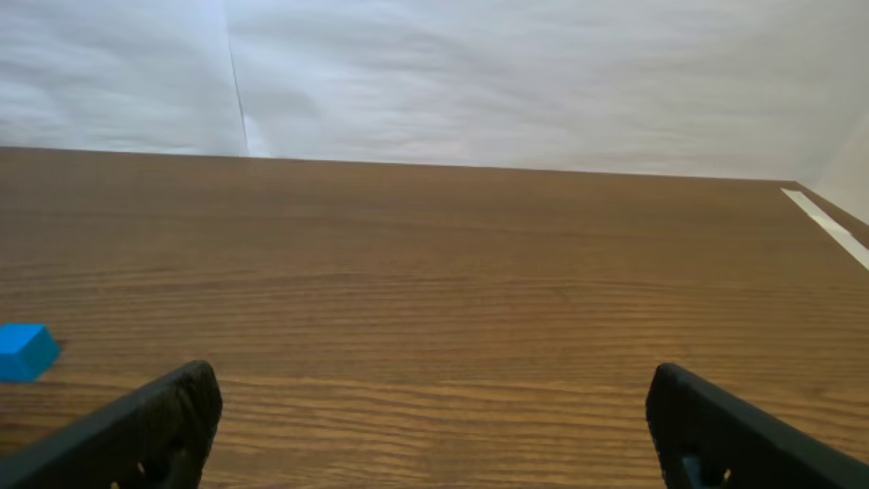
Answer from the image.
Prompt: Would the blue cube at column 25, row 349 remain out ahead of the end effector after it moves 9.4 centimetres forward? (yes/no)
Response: yes

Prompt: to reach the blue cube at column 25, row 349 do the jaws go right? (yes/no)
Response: no

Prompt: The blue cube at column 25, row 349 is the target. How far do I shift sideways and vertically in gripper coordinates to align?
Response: 26.8 centimetres left / 12.0 centimetres down

